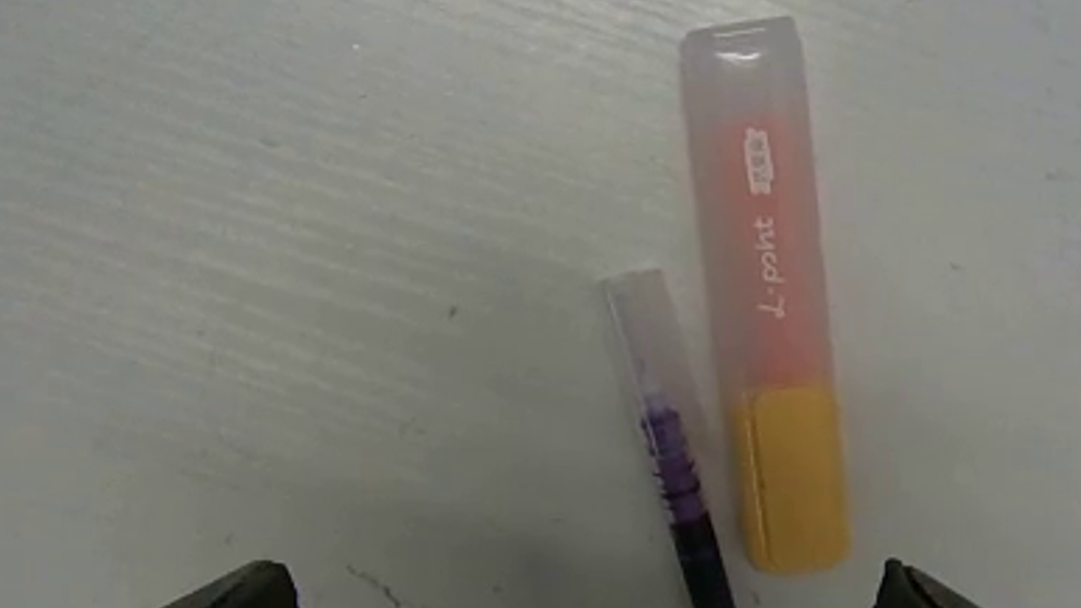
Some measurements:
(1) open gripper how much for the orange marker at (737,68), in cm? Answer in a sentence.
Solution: To grasp the orange marker at (737,68), the gripper must open about 2.4cm.
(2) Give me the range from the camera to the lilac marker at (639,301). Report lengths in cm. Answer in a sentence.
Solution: The distance between the camera and the lilac marker at (639,301) comes out to 23.8cm.
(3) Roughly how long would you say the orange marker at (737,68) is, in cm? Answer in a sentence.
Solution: In real life, the orange marker at (737,68) is about 11.5cm long.
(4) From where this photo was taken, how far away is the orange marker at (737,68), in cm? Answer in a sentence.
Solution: Seen from the camera, the orange marker at (737,68) lies at a depth of 21.9cm.
